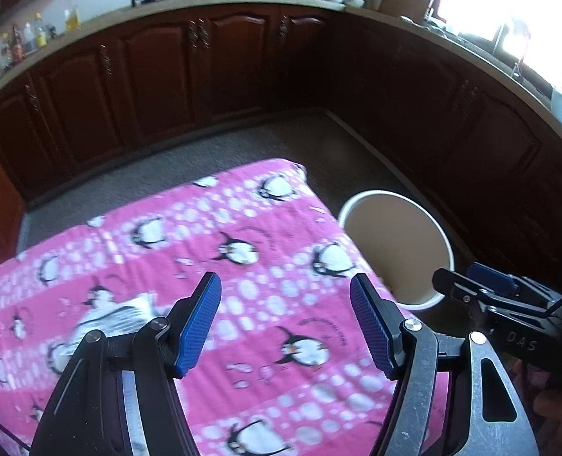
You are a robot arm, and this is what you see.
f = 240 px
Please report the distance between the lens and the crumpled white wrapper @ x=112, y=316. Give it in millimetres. ~179 mm
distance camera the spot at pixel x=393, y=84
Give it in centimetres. ~93 cm
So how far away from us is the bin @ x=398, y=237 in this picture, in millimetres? ~555 mm
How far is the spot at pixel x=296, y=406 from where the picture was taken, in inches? ~8 in
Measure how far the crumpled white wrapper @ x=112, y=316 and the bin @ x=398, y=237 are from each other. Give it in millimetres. ~594 mm
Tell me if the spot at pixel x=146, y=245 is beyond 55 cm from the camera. no
